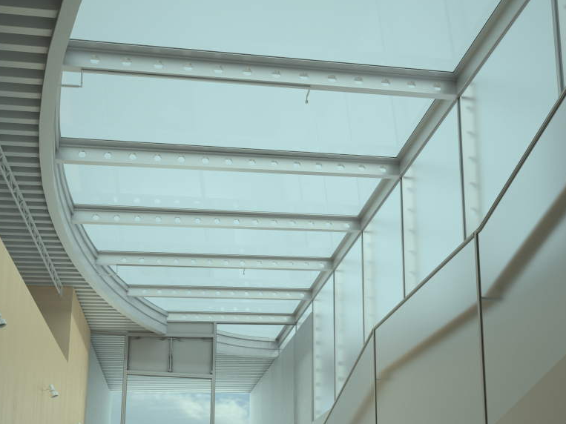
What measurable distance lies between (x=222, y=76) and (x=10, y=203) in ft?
11.6

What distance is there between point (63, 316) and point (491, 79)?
26.1ft

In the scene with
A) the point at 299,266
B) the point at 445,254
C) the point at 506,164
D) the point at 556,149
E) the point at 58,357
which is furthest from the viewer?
the point at 299,266

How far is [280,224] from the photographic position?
1047cm

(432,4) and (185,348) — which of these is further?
(185,348)

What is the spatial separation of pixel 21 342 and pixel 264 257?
5415mm

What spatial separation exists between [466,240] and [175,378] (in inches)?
463

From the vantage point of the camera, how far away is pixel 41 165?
7.81m

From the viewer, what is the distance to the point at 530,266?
269cm

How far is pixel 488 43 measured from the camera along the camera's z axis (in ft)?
23.4

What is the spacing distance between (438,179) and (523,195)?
5.10 m

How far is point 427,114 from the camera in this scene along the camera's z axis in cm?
835

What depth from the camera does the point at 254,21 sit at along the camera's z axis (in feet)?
22.6

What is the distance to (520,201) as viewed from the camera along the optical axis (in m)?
2.87

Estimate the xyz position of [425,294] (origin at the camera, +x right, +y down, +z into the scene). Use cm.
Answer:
(83, 46, 372)

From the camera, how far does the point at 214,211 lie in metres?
10.3

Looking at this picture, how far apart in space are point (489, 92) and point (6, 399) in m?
5.93

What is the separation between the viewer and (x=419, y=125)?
8.54m

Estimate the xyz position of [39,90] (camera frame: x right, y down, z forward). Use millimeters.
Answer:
(-2339, -1100, 6786)

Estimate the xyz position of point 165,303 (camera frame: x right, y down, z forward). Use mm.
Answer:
(-2625, 1957, 14157)

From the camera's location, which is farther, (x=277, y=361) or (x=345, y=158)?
(x=277, y=361)

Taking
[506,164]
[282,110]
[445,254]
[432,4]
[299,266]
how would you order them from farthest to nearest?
[299,266] > [282,110] > [445,254] > [432,4] > [506,164]

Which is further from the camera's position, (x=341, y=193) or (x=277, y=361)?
(x=277, y=361)
